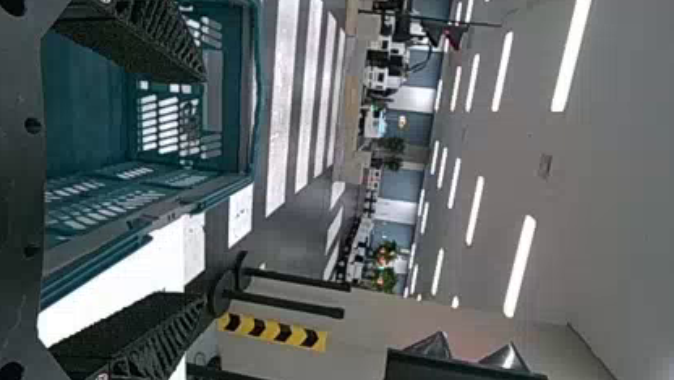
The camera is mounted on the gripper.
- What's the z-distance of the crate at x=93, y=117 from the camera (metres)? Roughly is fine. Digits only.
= 0.4
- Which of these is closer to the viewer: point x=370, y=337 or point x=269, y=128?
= point x=370, y=337
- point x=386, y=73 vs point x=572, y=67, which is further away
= point x=386, y=73
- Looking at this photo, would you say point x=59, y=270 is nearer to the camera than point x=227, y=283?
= yes
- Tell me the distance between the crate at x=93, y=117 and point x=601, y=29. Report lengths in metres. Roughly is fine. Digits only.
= 3.9
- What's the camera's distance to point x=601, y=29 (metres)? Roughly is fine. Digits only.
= 3.0
